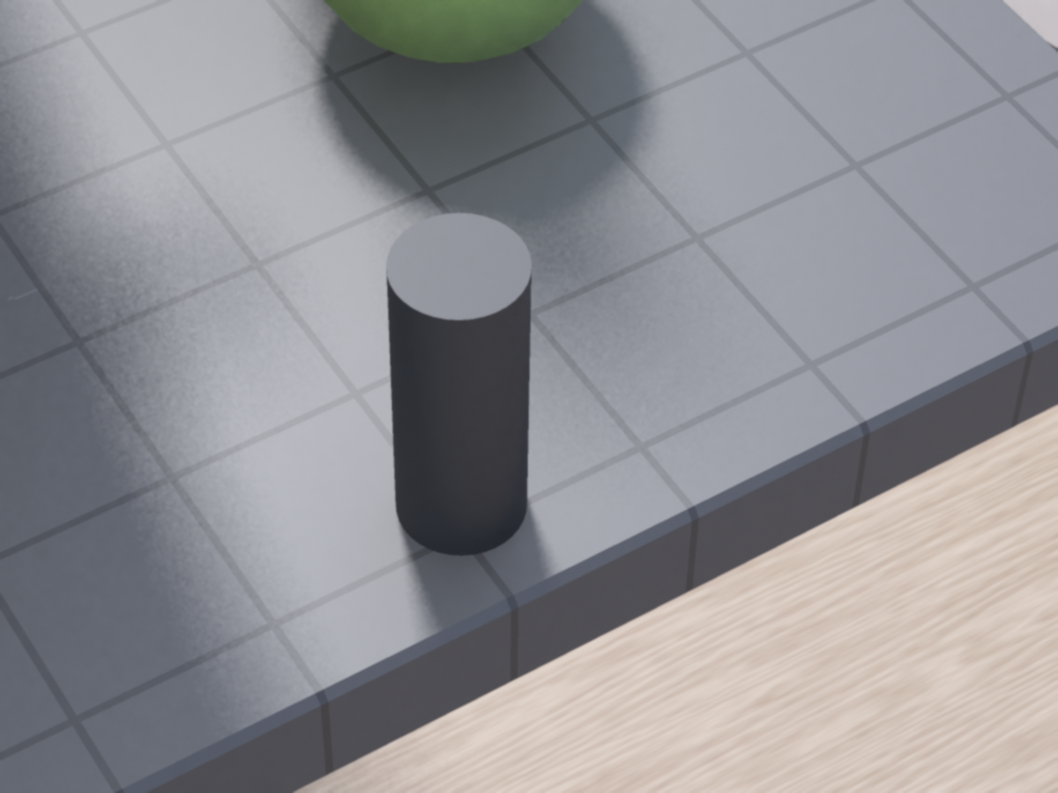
Question: Which is nearer in depth, the cylinder near 459,381 or point 551,712?
A) point 551,712 B) the cylinder near 459,381
Answer: B)

Question: Let me know the depth of point 818,442.
A) 1016 mm B) 383 mm C) 624 mm
Answer: C)

Question: depth of point 364,12
A) 326 mm B) 78 mm C) 159 mm D) 667 mm
Answer: D)

Question: I want to know how far point 822,279 is from the camera.
A) 1213 mm B) 655 mm C) 2247 mm
Answer: B)

Question: Find out if point 423,357 is farther than 1000 mm from the camera
A) Yes B) No
Answer: B)

Question: please estimate depth for point 730,54
A) 703 mm B) 1311 mm
Answer: A)

